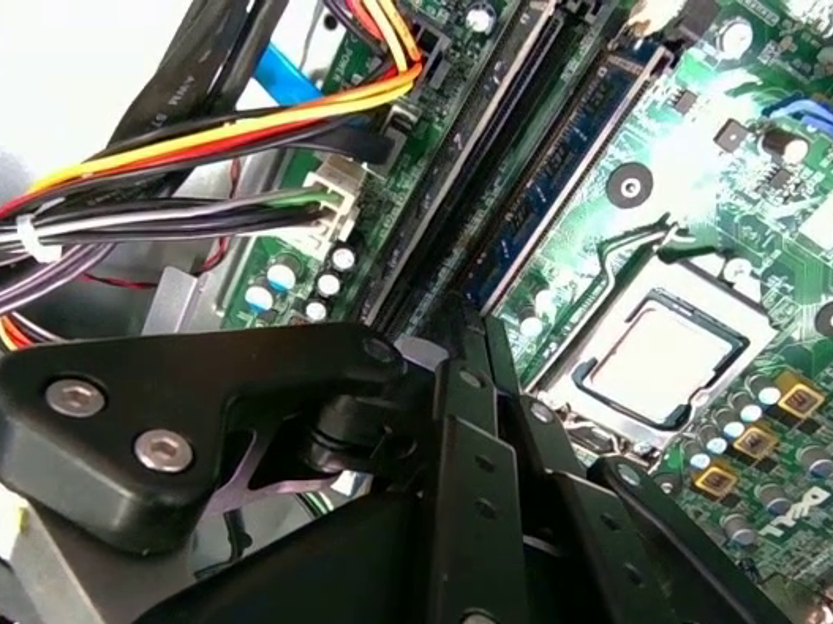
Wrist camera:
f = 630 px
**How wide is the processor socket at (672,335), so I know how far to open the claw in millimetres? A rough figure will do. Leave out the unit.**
54

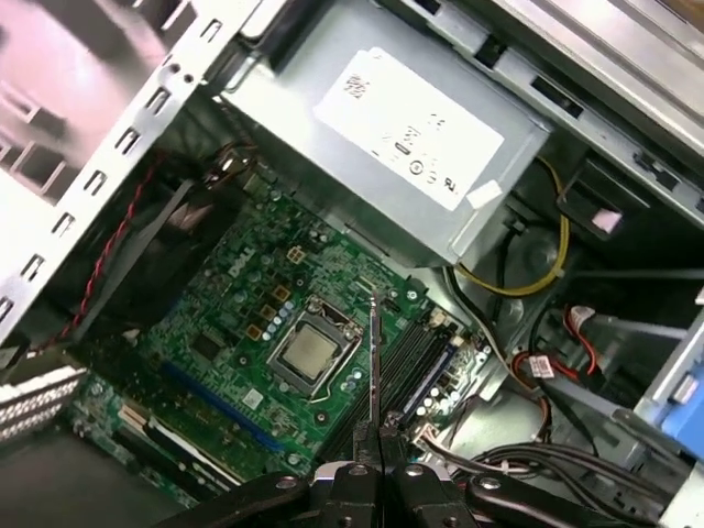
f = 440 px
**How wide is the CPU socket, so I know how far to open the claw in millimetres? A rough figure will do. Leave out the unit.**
49

